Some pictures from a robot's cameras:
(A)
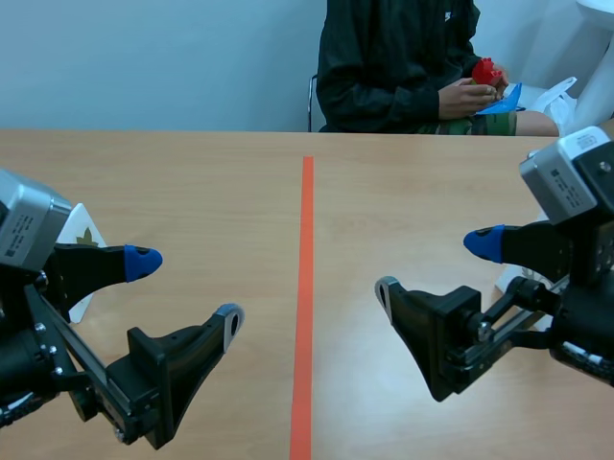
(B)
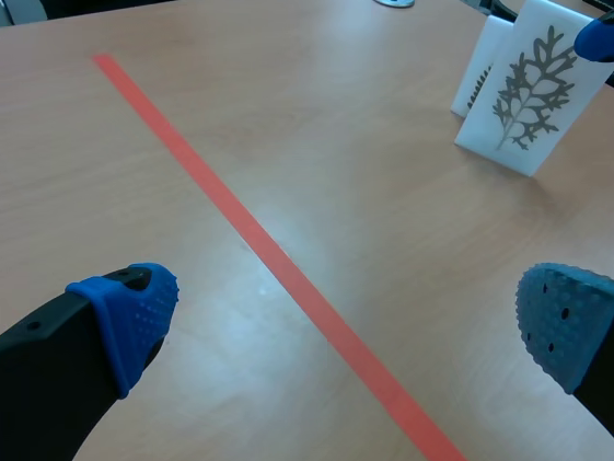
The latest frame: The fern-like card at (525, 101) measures 83 millimeters across.
